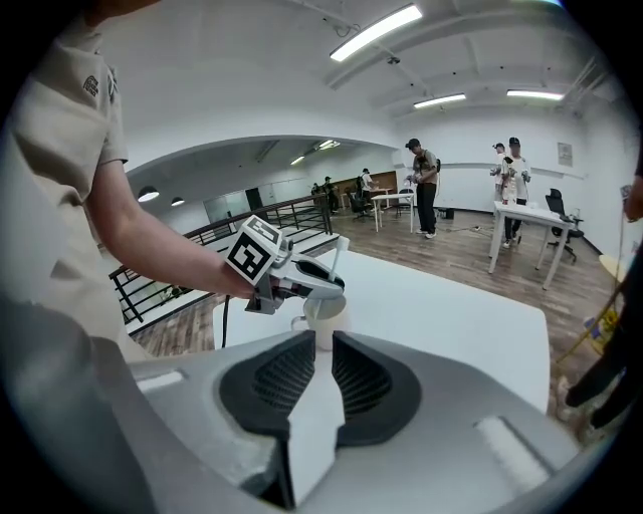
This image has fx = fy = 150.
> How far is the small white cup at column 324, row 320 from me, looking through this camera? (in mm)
I'd say 238 mm.
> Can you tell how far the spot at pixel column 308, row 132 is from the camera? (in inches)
The spot at pixel column 308, row 132 sits about 92.8 in away.
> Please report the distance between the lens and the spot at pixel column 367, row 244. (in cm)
Maybe 274.7 cm.
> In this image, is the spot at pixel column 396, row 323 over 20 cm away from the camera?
Yes
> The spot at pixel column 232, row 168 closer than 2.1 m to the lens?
No
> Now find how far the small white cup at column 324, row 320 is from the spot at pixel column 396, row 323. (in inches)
Approximately 7.3 in.
